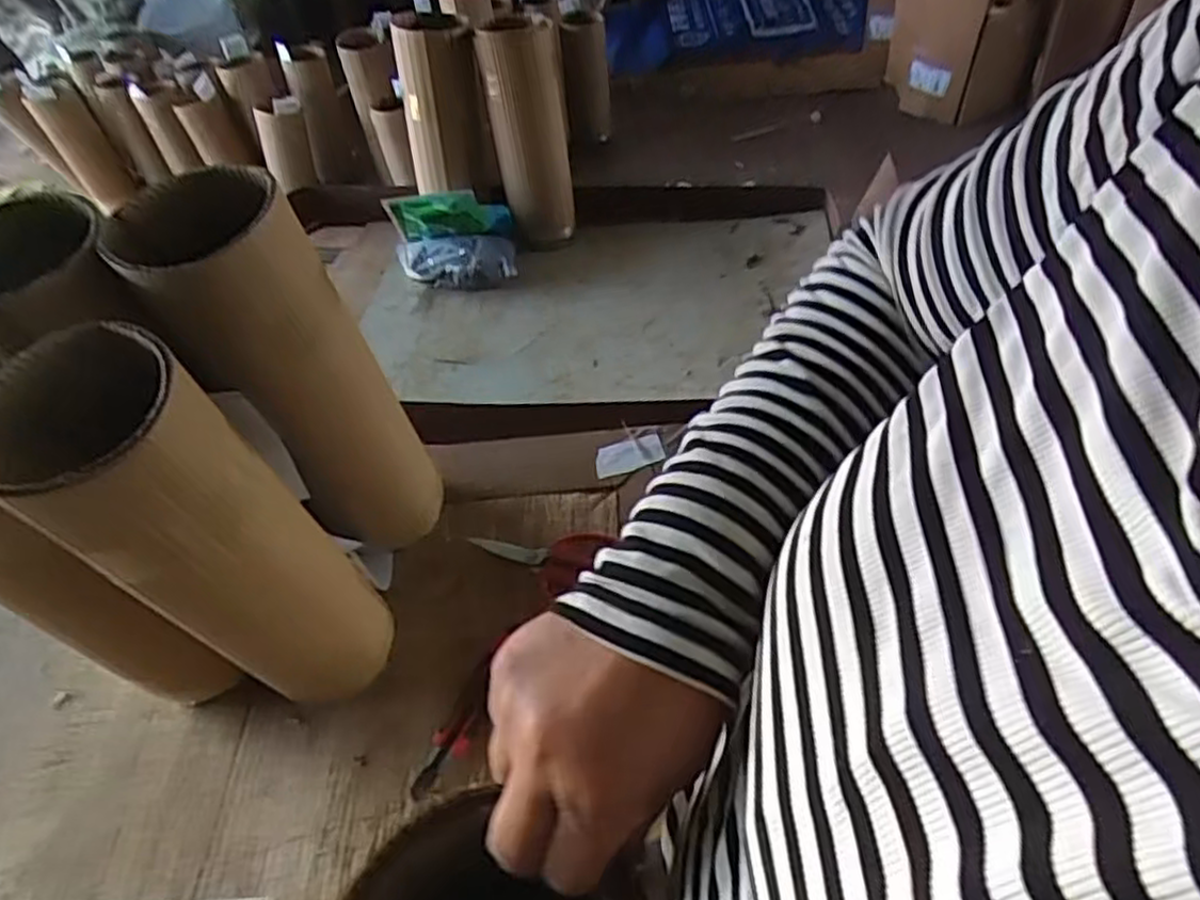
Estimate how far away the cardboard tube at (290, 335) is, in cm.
69.2
